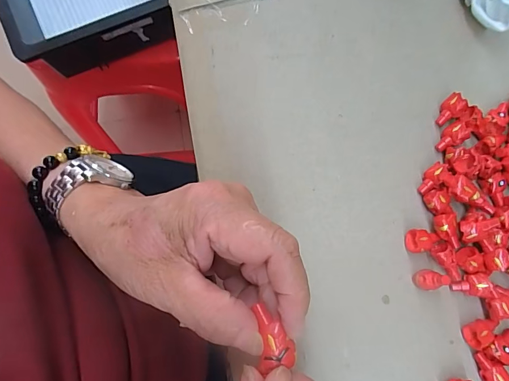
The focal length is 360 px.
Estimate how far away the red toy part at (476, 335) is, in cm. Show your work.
Edges: (462, 335), (495, 335)
True size ~ 2.2 cm
Apparent size = 495 - 462 = 33 px
Depth = focal length * true size / apparent size = 360 * 2.2 / 33 = 24.0 cm
